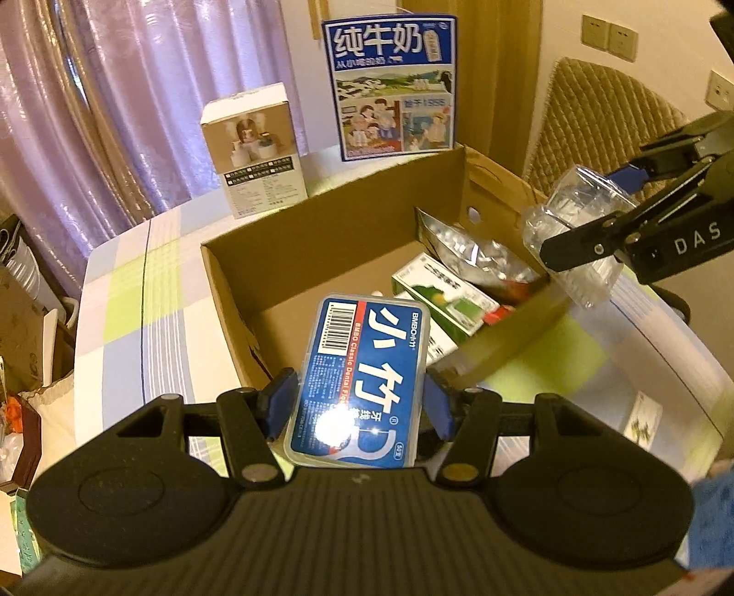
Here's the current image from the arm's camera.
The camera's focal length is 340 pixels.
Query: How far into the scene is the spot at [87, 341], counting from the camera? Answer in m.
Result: The depth of the spot at [87, 341] is 0.362 m.
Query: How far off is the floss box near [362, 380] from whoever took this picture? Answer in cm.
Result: The range from the camera to the floss box near [362, 380] is 14.7 cm.
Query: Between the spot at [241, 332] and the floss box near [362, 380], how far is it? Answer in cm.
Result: The vector from the floss box near [362, 380] to the spot at [241, 332] has a length of 14.7 cm.
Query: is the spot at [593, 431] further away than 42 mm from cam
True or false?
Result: true
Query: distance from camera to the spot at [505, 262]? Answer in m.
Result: The distance from the camera to the spot at [505, 262] is 0.340 m.
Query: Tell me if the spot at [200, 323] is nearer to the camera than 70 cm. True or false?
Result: true
